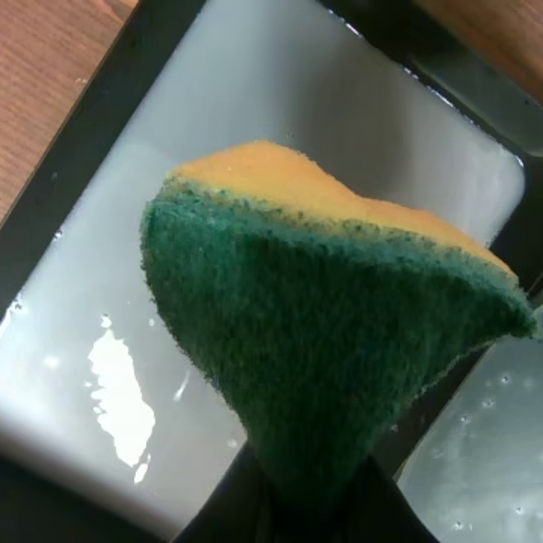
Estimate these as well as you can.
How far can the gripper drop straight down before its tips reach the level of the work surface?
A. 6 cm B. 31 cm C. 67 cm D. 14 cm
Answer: D
